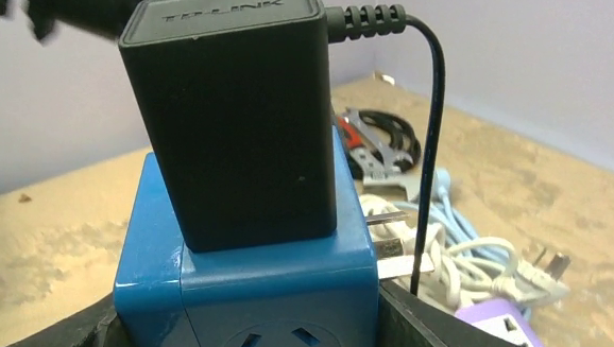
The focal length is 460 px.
Tell me whether point (x=24, y=214) is closer to the camera than point (x=216, y=262).
[A] Yes
[B] No
=> B
Between point (x=308, y=195) and point (x=24, y=214), how far is it?
[A] 603 mm
[B] 1190 mm
=> A
Estimate the camera's range to point (x=308, y=195).
[A] 46 mm
[B] 94 mm
[C] 189 mm
=> B
Depth of point (x=509, y=273) from the viewer?
[A] 1485 mm
[B] 392 mm
[C] 763 mm
[D] 201 mm
=> B
What distance is point (x=257, y=17) from the camera at?
[A] 153 mm
[B] 76 mm
=> B
